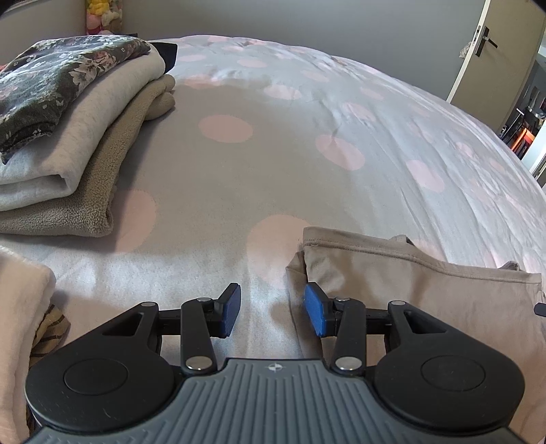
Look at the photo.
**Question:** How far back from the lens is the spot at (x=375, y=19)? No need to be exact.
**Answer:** 112 cm.

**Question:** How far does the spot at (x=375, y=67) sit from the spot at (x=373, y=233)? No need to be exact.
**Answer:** 167 cm.

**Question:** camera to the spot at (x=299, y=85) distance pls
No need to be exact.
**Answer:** 46 cm.

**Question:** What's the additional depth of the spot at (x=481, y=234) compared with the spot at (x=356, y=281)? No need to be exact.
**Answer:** 10 cm.

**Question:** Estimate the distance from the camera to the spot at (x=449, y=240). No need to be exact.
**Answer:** 26 cm.

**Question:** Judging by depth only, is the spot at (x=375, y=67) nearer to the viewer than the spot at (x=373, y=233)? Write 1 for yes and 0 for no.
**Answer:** 0

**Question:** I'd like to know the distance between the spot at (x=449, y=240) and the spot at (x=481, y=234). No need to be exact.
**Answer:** 9 cm.

